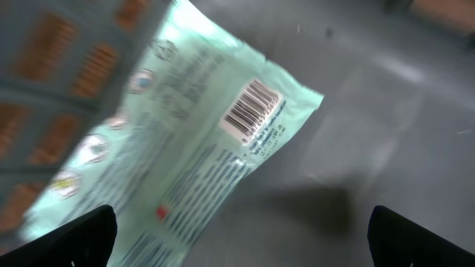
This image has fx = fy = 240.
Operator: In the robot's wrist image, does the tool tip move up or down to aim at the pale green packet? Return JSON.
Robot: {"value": "up"}
